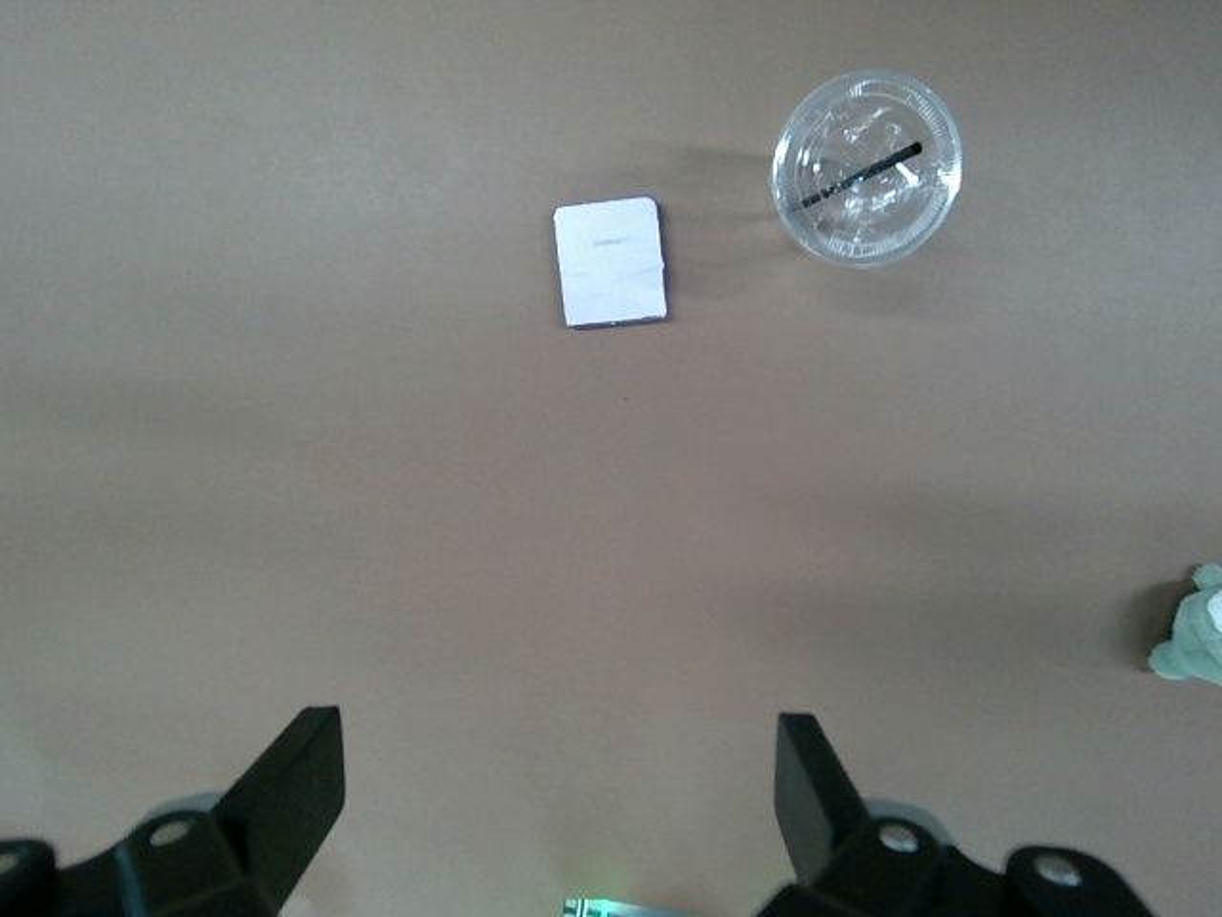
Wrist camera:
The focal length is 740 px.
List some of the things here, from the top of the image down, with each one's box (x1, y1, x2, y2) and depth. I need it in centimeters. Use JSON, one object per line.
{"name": "clear plastic cup", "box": [771, 71, 962, 267], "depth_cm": 39.1}
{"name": "white box", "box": [554, 197, 666, 327], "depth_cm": 54.6}

